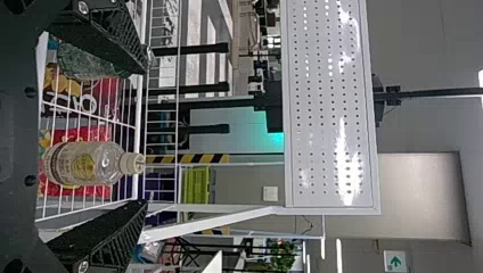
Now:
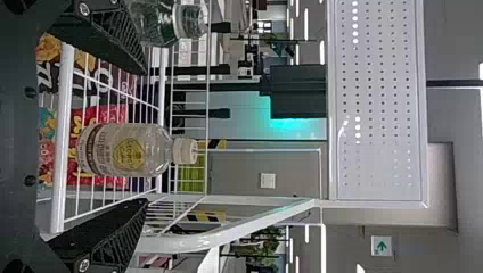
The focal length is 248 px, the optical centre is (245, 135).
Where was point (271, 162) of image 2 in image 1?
[273, 175]
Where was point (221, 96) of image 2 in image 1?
[221, 112]
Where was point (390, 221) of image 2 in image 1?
[397, 234]
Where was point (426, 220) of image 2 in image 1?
[436, 233]
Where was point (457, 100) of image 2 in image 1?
[460, 109]
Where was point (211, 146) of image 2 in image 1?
[214, 160]
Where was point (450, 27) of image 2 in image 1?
[449, 37]
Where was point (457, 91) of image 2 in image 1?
[460, 99]
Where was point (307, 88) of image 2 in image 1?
hidden
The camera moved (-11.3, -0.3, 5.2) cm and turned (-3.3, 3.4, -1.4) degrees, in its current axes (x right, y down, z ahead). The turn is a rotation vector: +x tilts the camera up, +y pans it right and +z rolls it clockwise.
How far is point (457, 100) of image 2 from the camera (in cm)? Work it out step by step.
Same point in image 1: (460, 109)
Lens distortion: small
With the camera's turn undone = (460, 109) rotated by (3.3, -3.4, 1.4) degrees = (438, 101)
Parallax in x = 438 − 457 = -19 px
Pixels from centre = 438 − 245 = 193 px
Depth = (focal length × move right − pixels from centre × move ahead) ÷ parallax = (248 × (-11.3) − 193 × 5.2) ÷ (-19) = (-2802.4 − 1003.6) ÷ (-19) = -3806 ÷ (-19) = 200.3 cm
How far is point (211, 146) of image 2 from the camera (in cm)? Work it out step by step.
Same point in image 1: (214, 160)
Lens distortion: small
With the camera's turn undone = (214, 160) rotated by (3.3, -3.4, 1.4) degrees = (199, 145)
Parallax in x = 199 − 211 = -12 px
Pixels from centre = 199 − 245 = -46 px
Depth = (focal length × move right − pixels from centre × move ahead) ÷ parallax = (248 × (-11.3) − (-46) × 5.2) ÷ (-12) = (-2802.4 − (-239.2)) ÷ (-12) = -2563.2 ÷ (-12) = 213.6 cm
